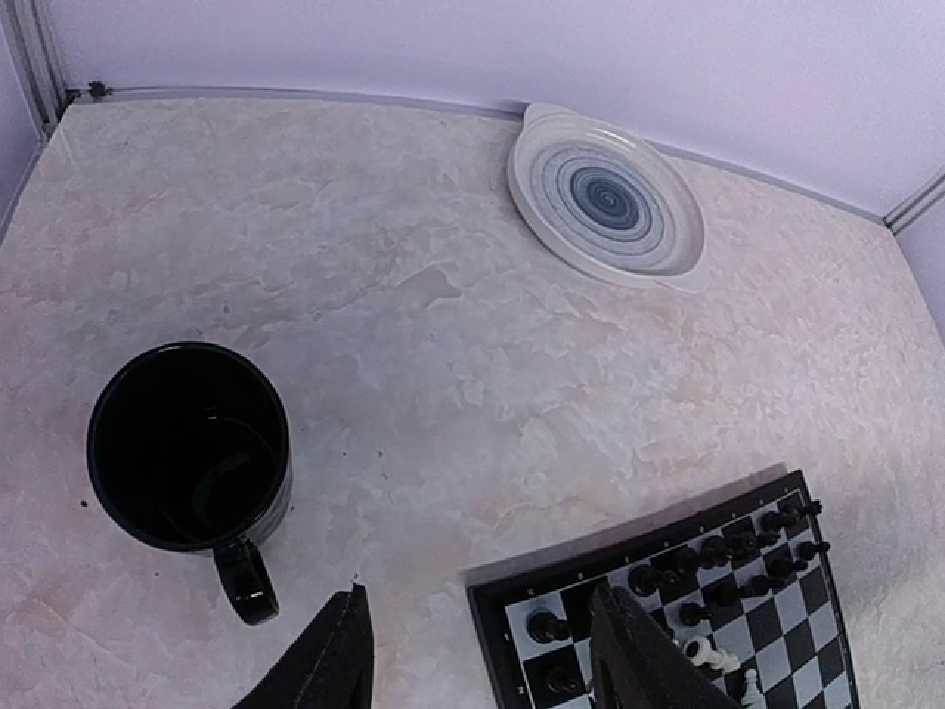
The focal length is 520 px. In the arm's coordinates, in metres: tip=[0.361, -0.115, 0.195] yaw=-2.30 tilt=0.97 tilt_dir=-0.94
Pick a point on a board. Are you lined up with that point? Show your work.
Board: pixel (786, 634)
Spot straight below the gripper: (381, 610)
Offset right in the image ≈ 0.274 m
Offset up in the image ≈ -0.044 m
Image right, in the arm's axes = (cos(yaw), sin(yaw)) = (cos(-2.30), sin(-2.30)) = (-0.666, -0.746)
Image up, in the arm's axes = (-sin(yaw), cos(yaw)) = (0.746, -0.666)
Move = offset right × image right + offset up × image up = 0.274 × (-0.666, -0.746) + (-0.044) × (0.746, -0.666) = (-0.215, -0.175) m
Goal = tip + move = (0.361, -0.115) + (-0.215, -0.175) = (0.146, -0.290) m
Length of the move = √((-0.215)² + (-0.175)²) = 0.277 m
Lined up (within 0.02 m)? 0.277 ≥ 0.02, so no
